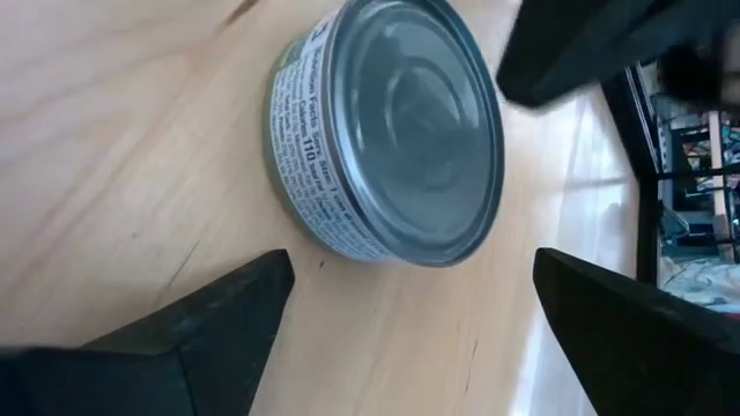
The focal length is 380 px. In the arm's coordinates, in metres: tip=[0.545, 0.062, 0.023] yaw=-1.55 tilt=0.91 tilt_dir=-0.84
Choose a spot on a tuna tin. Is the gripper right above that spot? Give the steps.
Tuna tin: pixel (384, 136)
Where the gripper would land: (355, 273)
Offset right in the image ≈ -0.018 m, ignoring height (the point only appears right of the landing spot because of the viewpoint)
Offset up in the image ≈ 0.033 m
Image right, in the arm's axes = (cos(yaw), sin(yaw)) = (cos(-1.55), sin(-1.55)) = (0.021, -1.000)
Image up, in the arm's axes = (-sin(yaw), cos(yaw)) = (1.000, 0.021)
Move = offset right · image right + offset up · image up = -0.018 · (0.021, -1.000) + 0.033 · (1.000, 0.021) = (0.033, 0.019) m
New position = tip + move = (0.545, 0.062) + (0.033, 0.019) = (0.578, 0.081) m
Length of the move = √(0.033² + 0.019²) = 0.038 m
Lined up (within 0.02 m)? 0.038 ≥ 0.02, so no
